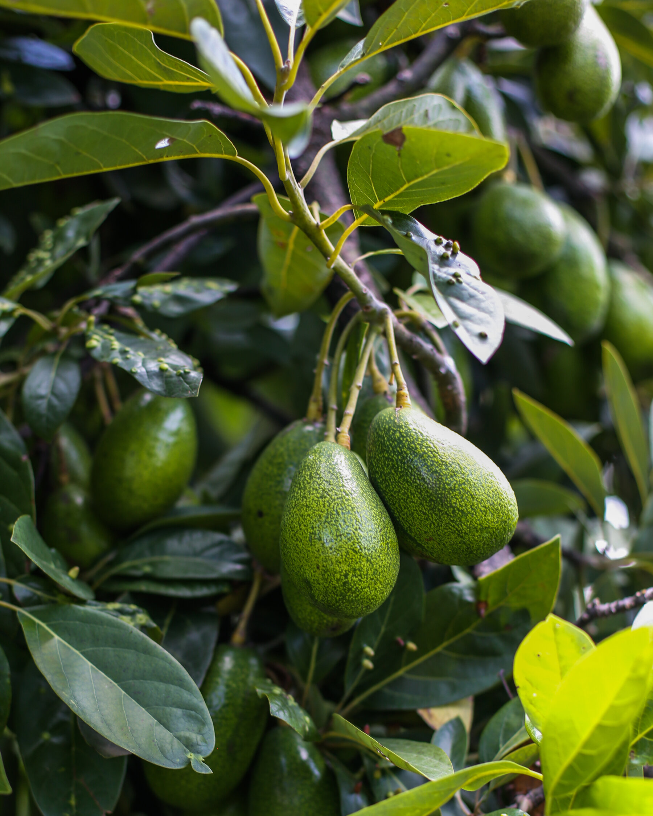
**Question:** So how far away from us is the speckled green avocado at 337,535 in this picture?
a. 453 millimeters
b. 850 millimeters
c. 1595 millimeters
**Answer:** a. 453 millimeters

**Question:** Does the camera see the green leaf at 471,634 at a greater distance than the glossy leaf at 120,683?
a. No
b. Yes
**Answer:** b. Yes

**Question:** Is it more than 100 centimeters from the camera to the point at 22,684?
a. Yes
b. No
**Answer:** b. No

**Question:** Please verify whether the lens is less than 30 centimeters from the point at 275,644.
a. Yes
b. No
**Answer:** b. No

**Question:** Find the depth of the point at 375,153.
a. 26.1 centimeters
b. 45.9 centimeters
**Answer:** b. 45.9 centimeters

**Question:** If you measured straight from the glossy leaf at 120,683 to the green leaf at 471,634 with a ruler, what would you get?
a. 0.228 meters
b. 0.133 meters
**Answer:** a. 0.228 meters

